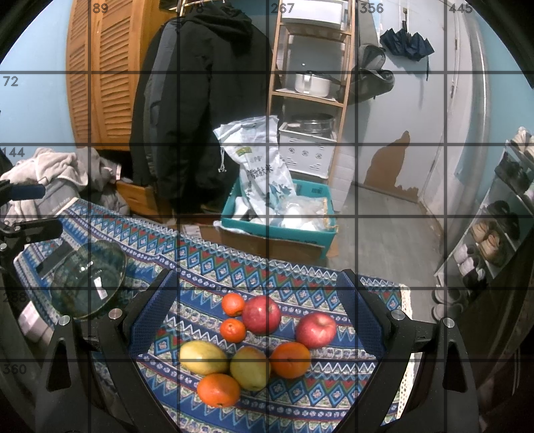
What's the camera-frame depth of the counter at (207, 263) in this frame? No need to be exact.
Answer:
44cm
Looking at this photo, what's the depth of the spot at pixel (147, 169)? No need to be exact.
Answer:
73cm
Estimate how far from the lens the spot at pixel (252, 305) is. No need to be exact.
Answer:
32cm
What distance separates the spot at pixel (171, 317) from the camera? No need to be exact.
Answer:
33cm
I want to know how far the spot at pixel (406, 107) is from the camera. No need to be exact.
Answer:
106cm
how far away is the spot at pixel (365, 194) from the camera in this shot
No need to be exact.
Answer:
146cm
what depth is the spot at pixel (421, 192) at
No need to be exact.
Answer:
138cm
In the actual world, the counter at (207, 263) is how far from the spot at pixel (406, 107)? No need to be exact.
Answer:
162cm
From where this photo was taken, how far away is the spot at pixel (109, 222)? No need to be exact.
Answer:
51cm
